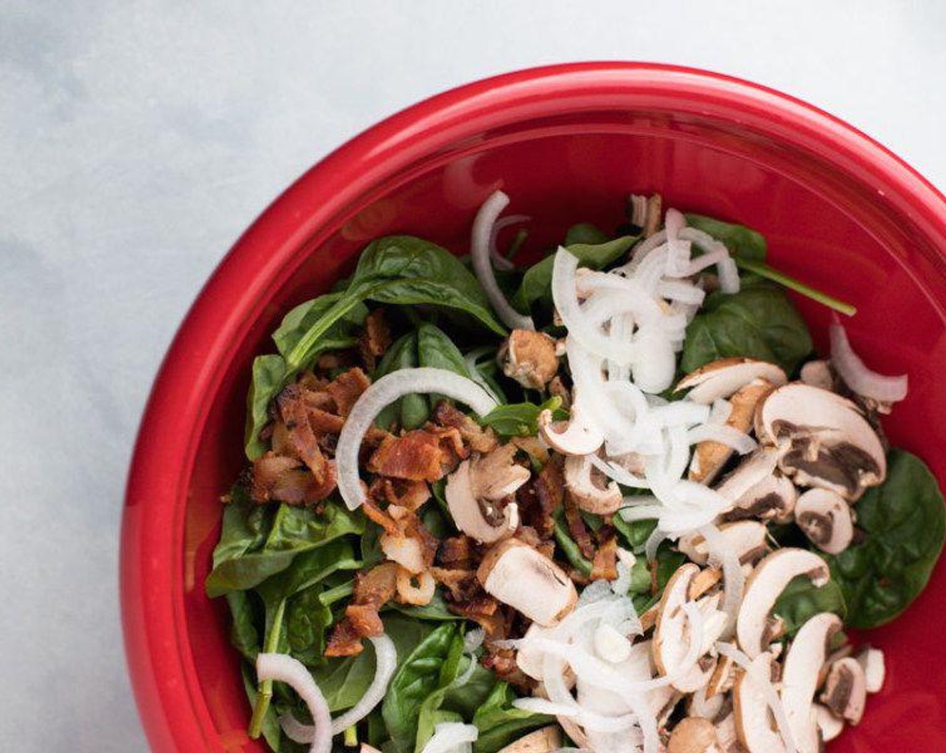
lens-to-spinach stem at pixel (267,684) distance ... 0.524 m
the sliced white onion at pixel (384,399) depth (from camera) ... 0.525 m
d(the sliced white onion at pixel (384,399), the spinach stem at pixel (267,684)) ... 0.094 m
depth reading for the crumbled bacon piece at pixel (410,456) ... 0.518 m
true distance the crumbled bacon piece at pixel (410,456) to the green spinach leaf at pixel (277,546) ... 0.048 m
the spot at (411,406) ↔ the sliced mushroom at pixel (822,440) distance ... 0.140 m
